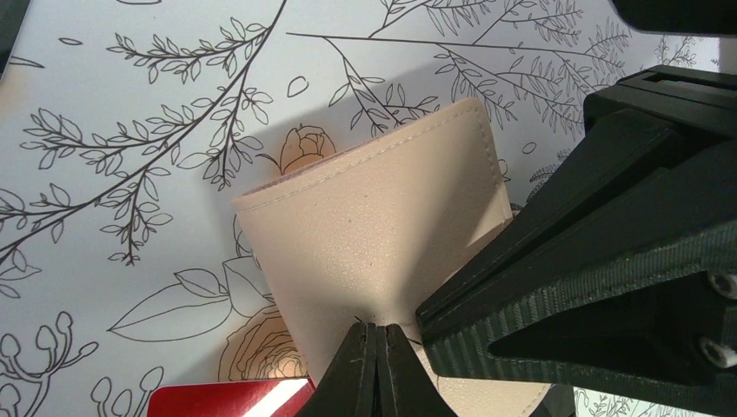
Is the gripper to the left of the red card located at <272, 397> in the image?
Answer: no
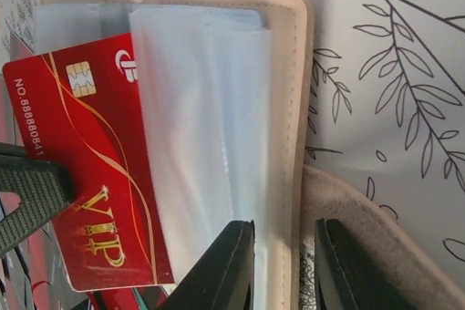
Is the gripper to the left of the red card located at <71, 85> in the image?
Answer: no
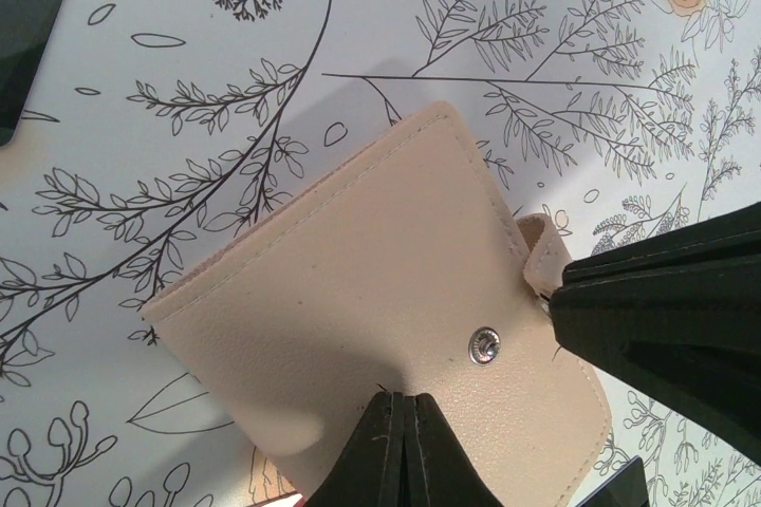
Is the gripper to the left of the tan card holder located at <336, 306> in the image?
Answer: no
